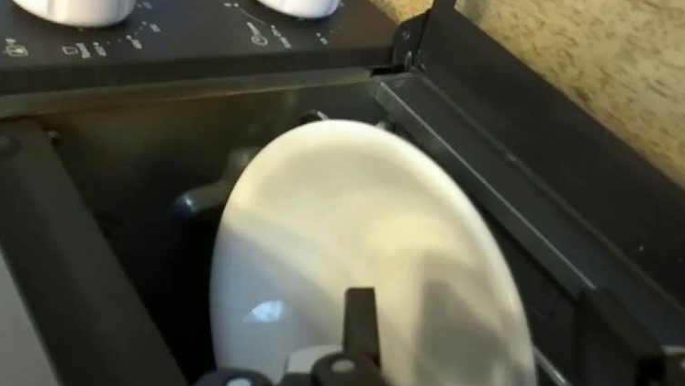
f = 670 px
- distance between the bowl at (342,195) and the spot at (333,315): 40 mm
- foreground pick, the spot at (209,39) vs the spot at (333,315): the spot at (333,315)
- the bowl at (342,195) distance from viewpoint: 194 mm
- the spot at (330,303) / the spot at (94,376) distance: 85 mm
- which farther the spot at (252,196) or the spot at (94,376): the spot at (252,196)
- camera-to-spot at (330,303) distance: 207 mm
